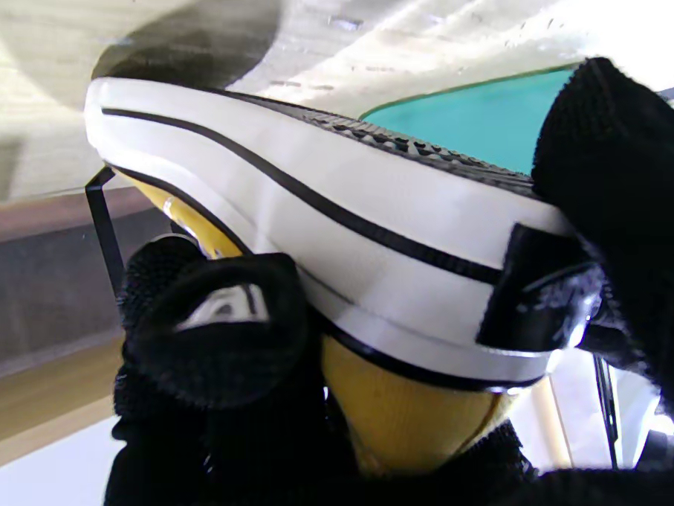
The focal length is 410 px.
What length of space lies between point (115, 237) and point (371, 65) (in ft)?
1.084

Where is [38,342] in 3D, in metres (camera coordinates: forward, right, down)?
(0.411, -0.296, 0.089)

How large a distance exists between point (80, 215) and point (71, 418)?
0.252 meters

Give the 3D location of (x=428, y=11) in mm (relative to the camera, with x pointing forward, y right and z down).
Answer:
(175, 40, -106)

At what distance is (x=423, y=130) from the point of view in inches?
13.09

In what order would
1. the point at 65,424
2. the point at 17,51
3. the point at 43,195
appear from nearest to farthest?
the point at 17,51 < the point at 65,424 < the point at 43,195

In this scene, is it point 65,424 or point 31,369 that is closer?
point 65,424

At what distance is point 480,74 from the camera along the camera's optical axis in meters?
0.302

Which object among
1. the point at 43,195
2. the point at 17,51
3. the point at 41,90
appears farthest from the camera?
the point at 43,195

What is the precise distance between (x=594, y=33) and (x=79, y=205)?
46.6 centimetres

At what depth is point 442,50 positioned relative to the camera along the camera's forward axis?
230mm

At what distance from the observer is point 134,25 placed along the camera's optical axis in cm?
13.6

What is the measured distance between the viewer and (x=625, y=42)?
0.299 meters

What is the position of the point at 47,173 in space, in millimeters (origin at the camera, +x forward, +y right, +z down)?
(295, -207, -57)

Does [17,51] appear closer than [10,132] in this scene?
Yes

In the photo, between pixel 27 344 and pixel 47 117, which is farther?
pixel 27 344

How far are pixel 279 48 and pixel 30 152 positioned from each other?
0.165 meters

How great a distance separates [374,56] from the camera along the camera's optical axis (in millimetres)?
214

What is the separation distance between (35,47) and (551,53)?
30.5 cm

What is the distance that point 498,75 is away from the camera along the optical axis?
0.315 m

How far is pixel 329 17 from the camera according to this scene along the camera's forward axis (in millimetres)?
161

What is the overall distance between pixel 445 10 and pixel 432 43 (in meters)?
0.039

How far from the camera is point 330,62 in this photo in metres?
0.207
